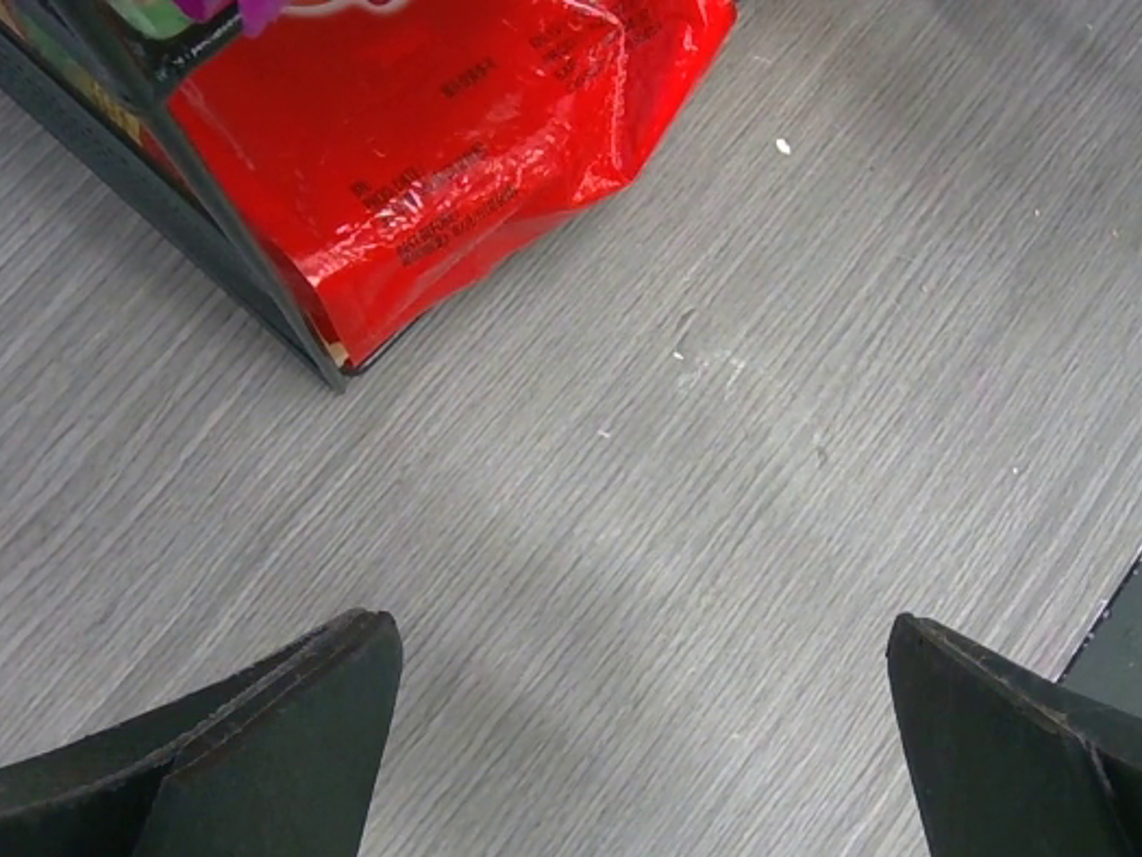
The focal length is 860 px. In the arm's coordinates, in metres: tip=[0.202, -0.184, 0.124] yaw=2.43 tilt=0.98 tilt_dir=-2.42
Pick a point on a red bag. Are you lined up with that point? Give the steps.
Red bag: at (394, 142)
Spot straight below the gripper: (570, 618)
Gap right in the picture ≈ -0.048 m
Gap up in the picture ≈ 0.104 m
Picture right, in the arm's axes = (cos(yaw), sin(yaw)) = (cos(2.43), sin(2.43)) = (-0.757, 0.653)
Picture up, in the arm's axes = (-sin(yaw), cos(yaw)) = (-0.653, -0.757)
Move = gap right × picture right + gap up × picture up = -0.048 × (-0.757, 0.653) + 0.104 × (-0.653, -0.757) = (-0.032, -0.110) m
Goal = tip + move = (0.202, -0.184) + (-0.032, -0.110) = (0.170, -0.294) m
Length of the move = √((-0.032)² + (-0.110)²) = 0.115 m
Lined up (within 0.02 m)? 0.115 ≥ 0.02, so no
